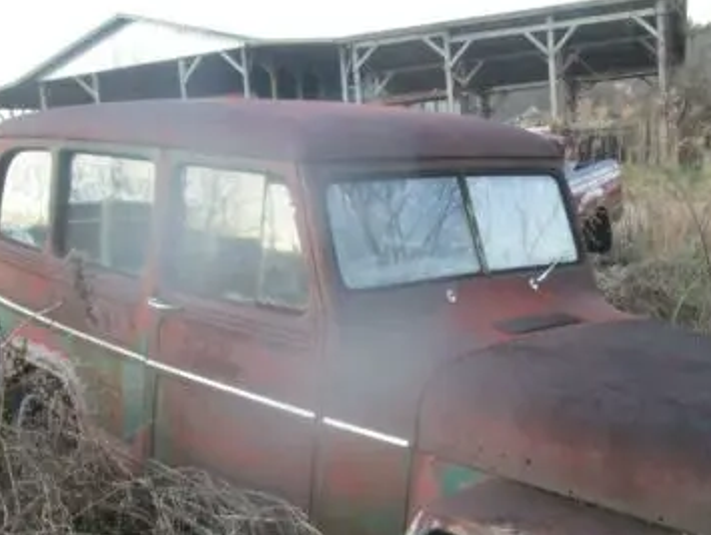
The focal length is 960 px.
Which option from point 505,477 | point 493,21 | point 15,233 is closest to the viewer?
point 505,477

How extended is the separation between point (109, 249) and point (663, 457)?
8.10ft

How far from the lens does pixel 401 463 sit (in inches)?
111

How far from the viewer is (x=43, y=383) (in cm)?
415

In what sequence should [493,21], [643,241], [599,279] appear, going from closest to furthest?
[599,279]
[643,241]
[493,21]

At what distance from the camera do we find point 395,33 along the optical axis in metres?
22.5

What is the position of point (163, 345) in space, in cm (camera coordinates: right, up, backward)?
(-72, -29, -354)

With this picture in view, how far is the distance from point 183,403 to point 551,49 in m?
18.2

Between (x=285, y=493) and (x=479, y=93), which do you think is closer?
(x=285, y=493)

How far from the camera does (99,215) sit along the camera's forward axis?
13.4 feet

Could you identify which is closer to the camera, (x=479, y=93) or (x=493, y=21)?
(x=493, y=21)

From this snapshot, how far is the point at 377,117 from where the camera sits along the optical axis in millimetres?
3645

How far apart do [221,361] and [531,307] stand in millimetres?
1114

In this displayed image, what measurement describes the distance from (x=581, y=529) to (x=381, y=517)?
0.68m

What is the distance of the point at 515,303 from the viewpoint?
3.44 metres

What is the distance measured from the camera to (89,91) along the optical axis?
27.0m

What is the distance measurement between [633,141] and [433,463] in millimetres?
10567

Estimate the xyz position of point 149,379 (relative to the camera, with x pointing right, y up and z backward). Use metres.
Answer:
(-0.79, -0.43, -3.61)

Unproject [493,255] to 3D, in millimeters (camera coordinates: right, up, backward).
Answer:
(501, 42, -3579)

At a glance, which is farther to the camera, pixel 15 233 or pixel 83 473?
pixel 15 233

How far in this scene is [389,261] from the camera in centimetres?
327

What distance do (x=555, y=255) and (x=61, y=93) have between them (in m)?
27.5

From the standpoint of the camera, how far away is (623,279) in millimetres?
7469
